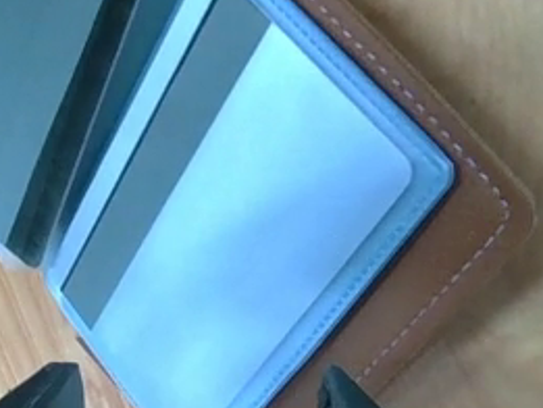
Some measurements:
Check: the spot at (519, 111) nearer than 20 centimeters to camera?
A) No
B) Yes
B
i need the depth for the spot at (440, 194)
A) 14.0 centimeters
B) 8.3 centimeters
A
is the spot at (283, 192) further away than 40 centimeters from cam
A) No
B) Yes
A
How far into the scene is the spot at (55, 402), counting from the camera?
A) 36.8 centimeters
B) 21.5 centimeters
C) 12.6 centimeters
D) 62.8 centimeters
C
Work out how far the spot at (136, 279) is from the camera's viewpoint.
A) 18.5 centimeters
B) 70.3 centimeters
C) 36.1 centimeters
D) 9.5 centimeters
A
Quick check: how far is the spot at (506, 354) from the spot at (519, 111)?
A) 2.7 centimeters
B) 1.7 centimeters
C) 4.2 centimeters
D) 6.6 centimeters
C
